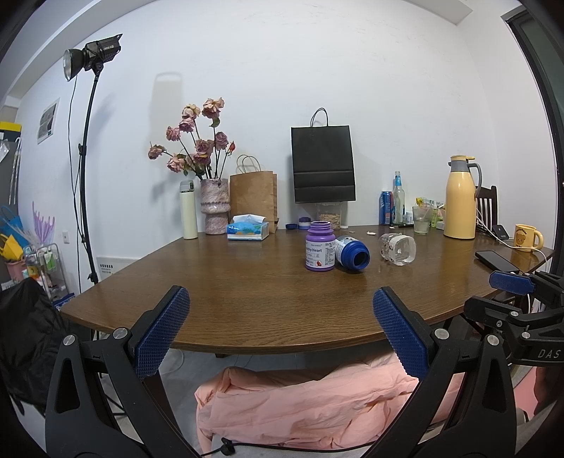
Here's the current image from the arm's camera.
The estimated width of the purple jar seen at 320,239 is 6.2 cm.
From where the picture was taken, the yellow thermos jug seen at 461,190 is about 58.2 cm away.
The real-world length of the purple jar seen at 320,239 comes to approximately 10.4 cm.
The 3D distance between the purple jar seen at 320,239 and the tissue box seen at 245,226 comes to 39.5 cm.
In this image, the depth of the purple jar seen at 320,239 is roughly 43.9 cm.
